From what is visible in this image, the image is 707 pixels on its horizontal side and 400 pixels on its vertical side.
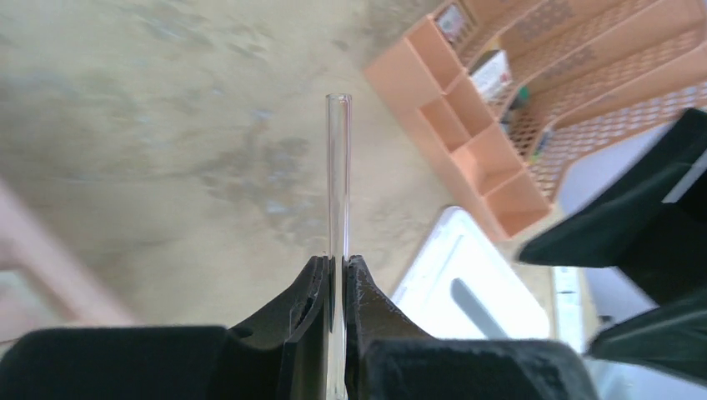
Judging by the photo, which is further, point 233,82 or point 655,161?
point 233,82

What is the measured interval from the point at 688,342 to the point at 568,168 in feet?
1.561

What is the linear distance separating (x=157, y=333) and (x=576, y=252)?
0.733 feet

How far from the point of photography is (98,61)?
307mm

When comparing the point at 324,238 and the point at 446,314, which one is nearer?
the point at 324,238

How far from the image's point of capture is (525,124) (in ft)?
1.972

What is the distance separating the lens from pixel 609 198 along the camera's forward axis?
192 mm

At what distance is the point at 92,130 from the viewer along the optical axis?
0.296 m

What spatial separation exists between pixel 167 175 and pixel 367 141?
0.237m

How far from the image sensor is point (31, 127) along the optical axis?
0.274 metres

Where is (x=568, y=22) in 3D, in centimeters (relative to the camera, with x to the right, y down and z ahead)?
(33.5, -29.0, 56.7)

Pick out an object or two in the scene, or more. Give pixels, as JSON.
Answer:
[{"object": "flask", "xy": [338, 167]}]

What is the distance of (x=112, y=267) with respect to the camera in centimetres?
28.9

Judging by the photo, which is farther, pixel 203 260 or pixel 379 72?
pixel 379 72

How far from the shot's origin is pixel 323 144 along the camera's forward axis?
16.66 inches

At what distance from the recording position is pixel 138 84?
0.322 metres

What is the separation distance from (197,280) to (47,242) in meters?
0.112

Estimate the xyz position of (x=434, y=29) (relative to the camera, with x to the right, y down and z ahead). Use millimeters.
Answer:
(92, -210, 431)
